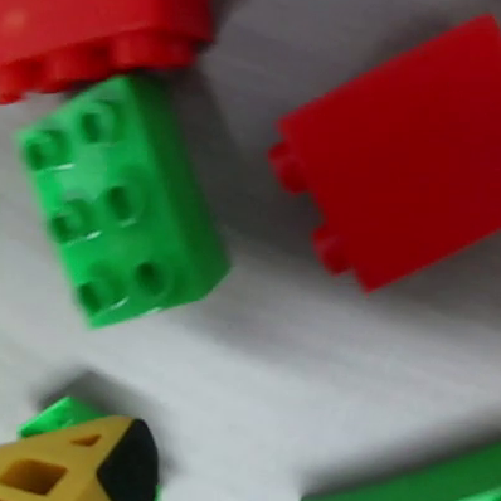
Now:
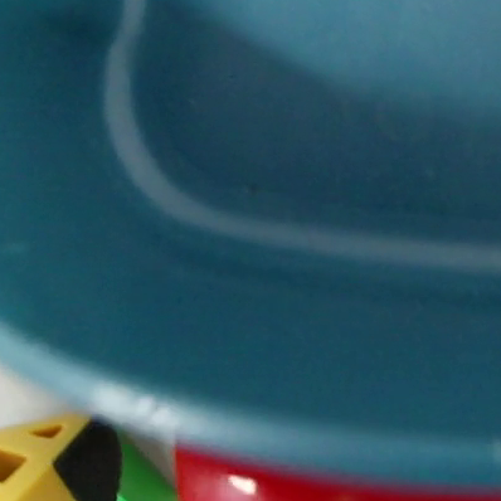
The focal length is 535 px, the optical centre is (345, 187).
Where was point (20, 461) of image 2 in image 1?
on the gripper
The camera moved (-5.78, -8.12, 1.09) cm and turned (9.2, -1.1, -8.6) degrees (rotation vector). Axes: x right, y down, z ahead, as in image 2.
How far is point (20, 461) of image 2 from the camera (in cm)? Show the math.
Match in image 1: it moves with the camera, so can't triangulate
Depth: about 6.6 cm
